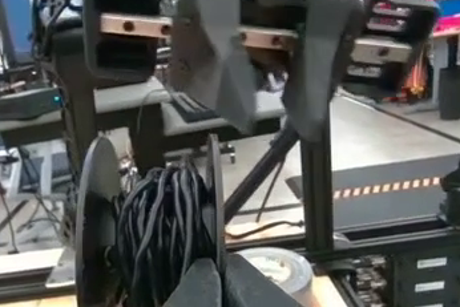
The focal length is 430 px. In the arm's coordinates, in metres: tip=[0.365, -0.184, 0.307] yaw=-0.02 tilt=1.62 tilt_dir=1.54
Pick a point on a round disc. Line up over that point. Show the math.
Round disc: at (214, 223)
Spot straight below the gripper: (221, 276)
Offset right in the image ≈ 0.000 m
Offset up in the image ≈ 0.006 m
Image right, in the arm's axes = (cos(yaw), sin(yaw)) = (cos(-0.02), sin(-0.02)) = (1.000, -0.020)
Image up, in the arm's axes = (-sin(yaw), cos(yaw)) = (0.020, 1.000)
Move = offset right × image right + offset up × image up = 0.000 × (1.000, -0.020) + 0.006 × (0.020, 1.000) = (0.000, 0.006) m
New position = tip + move = (0.365, -0.184) + (0.000, 0.006) = (0.365, -0.178) m
Distance to move = √(0.000² + 0.006²) = 0.006 m
Lined up already (within 0.02 m)? 0.006 < 0.02, so yes
